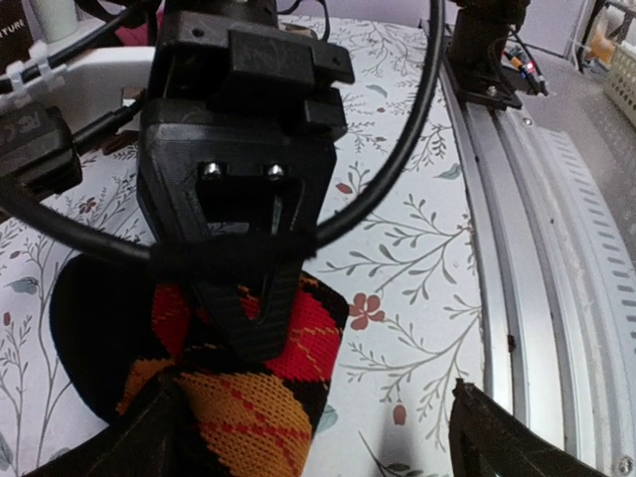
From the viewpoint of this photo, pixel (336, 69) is 0.099 meters away.
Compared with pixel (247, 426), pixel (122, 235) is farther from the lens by 0.094 meters.
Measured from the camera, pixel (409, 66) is 0.332 meters away.
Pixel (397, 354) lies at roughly 0.135 meters from the camera.
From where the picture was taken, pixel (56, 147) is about 0.081 meters away.
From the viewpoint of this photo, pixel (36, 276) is 0.153 meters away.
